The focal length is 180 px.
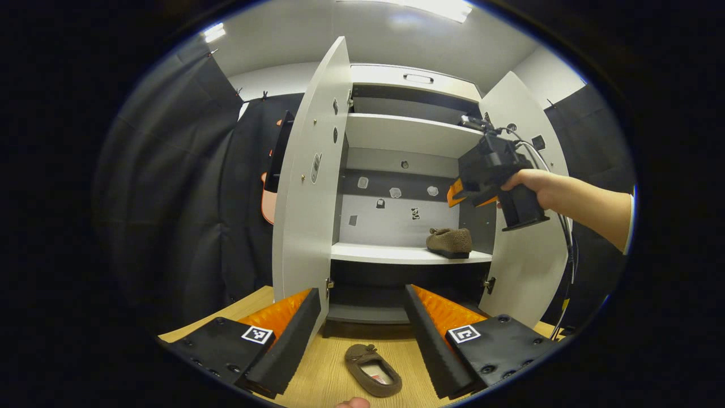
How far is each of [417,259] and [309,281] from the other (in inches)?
10.81

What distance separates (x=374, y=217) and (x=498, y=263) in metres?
0.541

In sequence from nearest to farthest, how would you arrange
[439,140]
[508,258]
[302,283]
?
[302,283] < [508,258] < [439,140]

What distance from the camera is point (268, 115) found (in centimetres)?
95.2

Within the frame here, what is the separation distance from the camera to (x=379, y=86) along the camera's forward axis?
54.3cm

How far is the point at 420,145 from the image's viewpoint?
726 millimetres

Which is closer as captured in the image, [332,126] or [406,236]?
[332,126]

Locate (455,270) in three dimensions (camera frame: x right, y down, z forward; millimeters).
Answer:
(418, 312, 693)

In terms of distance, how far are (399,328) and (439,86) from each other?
1.041m

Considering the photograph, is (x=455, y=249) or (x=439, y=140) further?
(x=439, y=140)

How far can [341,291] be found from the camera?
0.614m

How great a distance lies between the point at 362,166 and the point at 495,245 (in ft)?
2.101

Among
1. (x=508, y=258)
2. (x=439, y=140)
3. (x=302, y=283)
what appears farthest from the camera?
(x=439, y=140)

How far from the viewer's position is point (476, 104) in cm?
51.9

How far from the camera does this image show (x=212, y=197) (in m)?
0.733

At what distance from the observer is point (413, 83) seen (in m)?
0.522

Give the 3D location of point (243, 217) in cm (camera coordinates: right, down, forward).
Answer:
(-70.7, 6.1, 92.8)

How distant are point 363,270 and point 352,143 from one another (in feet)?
2.094

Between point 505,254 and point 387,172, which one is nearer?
point 505,254

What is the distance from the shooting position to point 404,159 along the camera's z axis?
2.579 feet

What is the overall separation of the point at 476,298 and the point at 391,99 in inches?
37.00

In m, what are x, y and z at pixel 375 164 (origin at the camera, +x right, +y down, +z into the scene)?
(0.061, -0.223, 0.790)

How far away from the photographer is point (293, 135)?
0.729 ft
